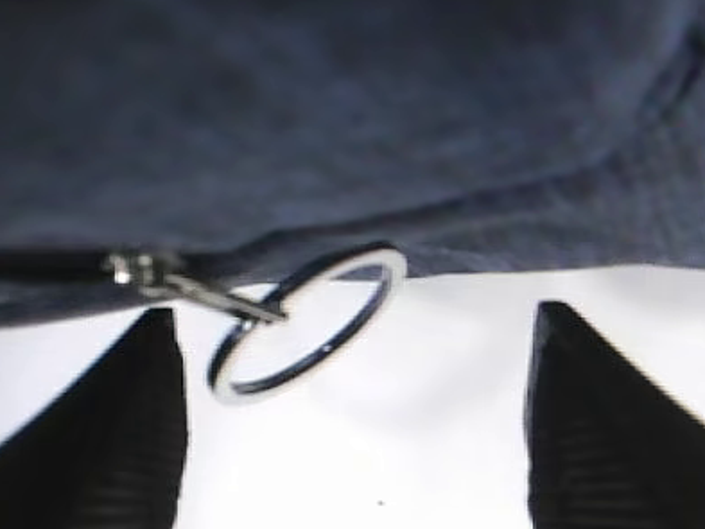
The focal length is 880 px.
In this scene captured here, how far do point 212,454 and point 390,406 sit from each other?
47 mm

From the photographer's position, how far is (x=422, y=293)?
183mm

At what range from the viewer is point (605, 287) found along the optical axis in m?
0.165

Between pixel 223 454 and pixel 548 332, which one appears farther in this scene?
pixel 223 454

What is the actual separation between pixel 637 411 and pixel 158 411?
5.4cm

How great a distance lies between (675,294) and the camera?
0.524ft

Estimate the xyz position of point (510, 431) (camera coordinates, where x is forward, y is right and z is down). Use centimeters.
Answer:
(17.4, 3.0, 3.2)

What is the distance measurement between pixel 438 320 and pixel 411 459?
0.095 ft

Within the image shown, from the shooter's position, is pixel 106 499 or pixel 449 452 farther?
pixel 449 452

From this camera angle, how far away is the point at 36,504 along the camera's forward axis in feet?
0.248

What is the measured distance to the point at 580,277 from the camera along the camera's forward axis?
0.168m

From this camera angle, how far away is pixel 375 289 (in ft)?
0.605

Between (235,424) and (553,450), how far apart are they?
0.364 ft

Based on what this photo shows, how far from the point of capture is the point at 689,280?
0.520 feet

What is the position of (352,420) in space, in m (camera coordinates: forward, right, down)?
(0.190, 0.000, 0.033)

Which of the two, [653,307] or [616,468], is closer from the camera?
[616,468]

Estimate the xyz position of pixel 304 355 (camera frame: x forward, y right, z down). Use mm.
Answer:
(195, -11, 20)

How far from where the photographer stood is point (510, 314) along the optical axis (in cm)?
17.4

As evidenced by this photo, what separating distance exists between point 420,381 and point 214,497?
0.191 feet

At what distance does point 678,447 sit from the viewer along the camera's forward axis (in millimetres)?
85
